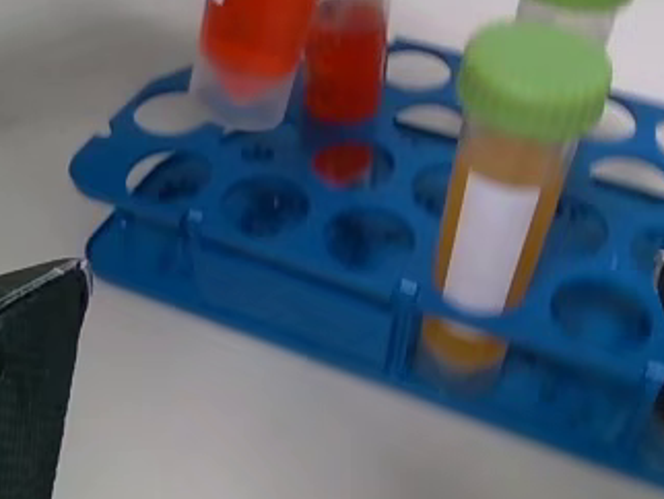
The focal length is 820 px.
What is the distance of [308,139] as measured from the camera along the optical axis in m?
0.279

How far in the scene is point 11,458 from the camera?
0.074 meters

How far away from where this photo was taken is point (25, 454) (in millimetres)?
78

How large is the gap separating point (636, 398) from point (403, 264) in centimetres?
7.4

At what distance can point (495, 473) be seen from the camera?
0.243 meters

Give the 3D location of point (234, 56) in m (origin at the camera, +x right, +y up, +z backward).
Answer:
(-0.027, 0.053, -0.221)

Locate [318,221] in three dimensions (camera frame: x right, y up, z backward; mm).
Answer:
(-4, 9, -249)

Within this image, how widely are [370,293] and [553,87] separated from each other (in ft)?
0.278

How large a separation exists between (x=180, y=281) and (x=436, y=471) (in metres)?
0.103

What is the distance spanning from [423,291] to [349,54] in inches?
3.34

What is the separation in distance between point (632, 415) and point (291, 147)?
13.4cm

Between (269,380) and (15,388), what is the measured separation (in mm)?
192

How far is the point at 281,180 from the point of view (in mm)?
264

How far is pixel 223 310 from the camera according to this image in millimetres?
266

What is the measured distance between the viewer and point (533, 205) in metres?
0.198

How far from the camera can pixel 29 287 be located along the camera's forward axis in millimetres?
82

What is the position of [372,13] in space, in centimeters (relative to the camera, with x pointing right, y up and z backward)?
(1.3, 7.4, -25.6)

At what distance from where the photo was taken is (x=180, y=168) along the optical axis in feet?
0.905
